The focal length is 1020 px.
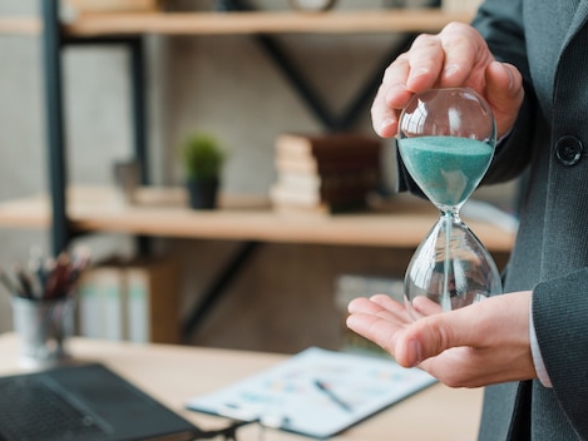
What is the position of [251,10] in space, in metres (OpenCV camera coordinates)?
(-0.12, -0.57, 2.77)

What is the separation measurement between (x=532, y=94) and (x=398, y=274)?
1541mm

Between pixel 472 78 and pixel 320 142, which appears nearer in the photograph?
pixel 472 78

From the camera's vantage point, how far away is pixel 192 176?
254 cm

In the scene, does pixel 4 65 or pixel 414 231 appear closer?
pixel 414 231

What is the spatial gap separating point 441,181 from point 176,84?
211 centimetres

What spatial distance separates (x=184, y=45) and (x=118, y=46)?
19cm

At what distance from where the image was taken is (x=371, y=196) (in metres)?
2.75

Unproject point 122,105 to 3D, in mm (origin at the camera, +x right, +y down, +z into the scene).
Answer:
(-490, -328, 2916)

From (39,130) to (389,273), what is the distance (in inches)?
45.1

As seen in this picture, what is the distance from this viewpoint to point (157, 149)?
293 cm

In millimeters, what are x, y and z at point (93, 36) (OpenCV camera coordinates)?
(-525, -481, 2673)

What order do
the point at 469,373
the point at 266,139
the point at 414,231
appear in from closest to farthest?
the point at 469,373 → the point at 414,231 → the point at 266,139

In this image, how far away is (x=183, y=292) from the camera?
3.00 m

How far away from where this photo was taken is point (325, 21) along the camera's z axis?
236cm

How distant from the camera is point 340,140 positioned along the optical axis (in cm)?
250

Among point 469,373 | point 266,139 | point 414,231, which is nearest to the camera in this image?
point 469,373

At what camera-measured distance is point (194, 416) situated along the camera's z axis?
143 cm

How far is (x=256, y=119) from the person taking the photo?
2858mm

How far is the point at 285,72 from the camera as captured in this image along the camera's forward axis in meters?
2.80

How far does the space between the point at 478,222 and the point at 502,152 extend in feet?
4.46

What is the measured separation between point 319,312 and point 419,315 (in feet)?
6.69
